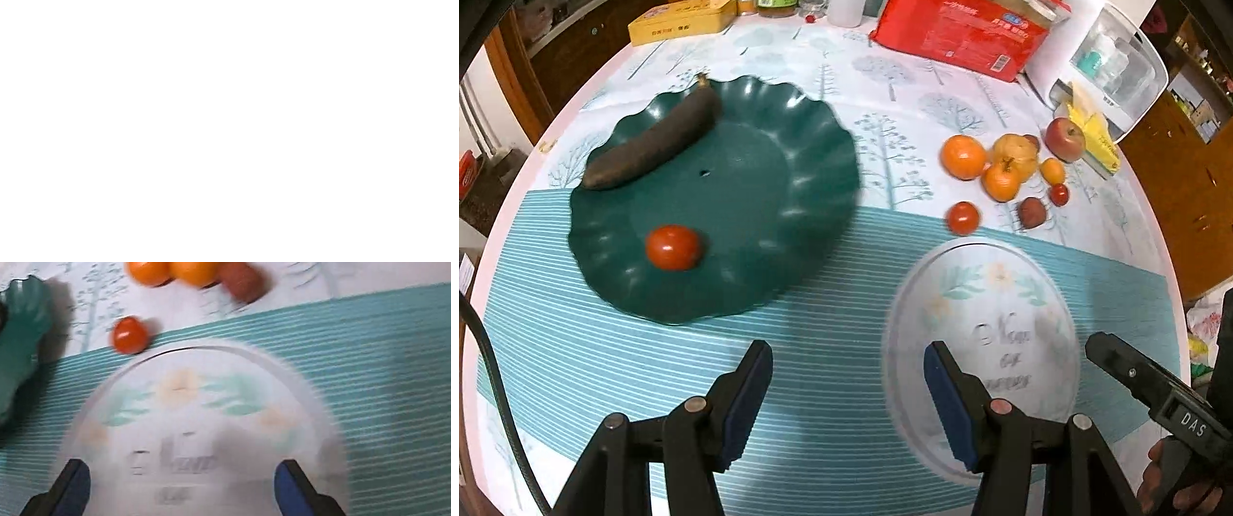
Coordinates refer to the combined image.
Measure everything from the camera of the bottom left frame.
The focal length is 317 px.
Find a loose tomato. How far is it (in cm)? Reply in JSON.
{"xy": [130, 334], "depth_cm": 22.6}
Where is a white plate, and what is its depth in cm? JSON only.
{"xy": [305, 406], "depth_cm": 16.8}
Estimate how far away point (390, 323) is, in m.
0.163
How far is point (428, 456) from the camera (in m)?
0.124
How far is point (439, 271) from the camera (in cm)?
15.7
